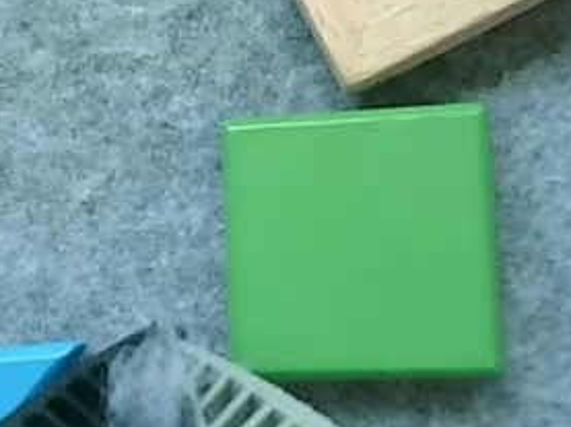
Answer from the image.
- What's the range from the camera to the green square near (363, 265)?
- 0.120 m, roughly.
- For a two-finger grasp, how wide is the green square near (363, 265)?
- About 0.034 m, judging by the image.
